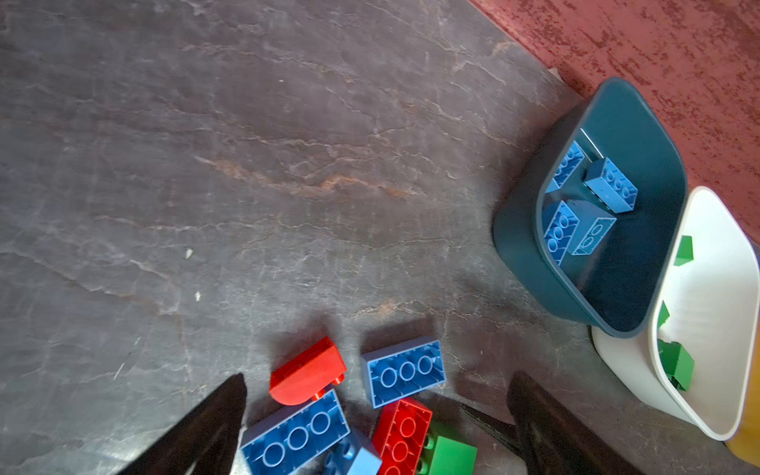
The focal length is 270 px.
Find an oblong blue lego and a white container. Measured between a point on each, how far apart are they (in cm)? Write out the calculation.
Oblong blue lego: at (605, 179), depth ≈ 32.4 cm
White container: at (690, 295), depth ≈ 37.5 cm
Gap in the image plane ≈ 21.7 cm
Depth gap = 37.5 - 32.4 = 5.1 cm
Straight-line distance = √(gap in the image plane² + depth gap²) = √(21.7² + 5.1²) = 22.3 cm
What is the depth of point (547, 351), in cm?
28.9
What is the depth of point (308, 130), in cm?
23.2
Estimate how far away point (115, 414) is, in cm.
16.5
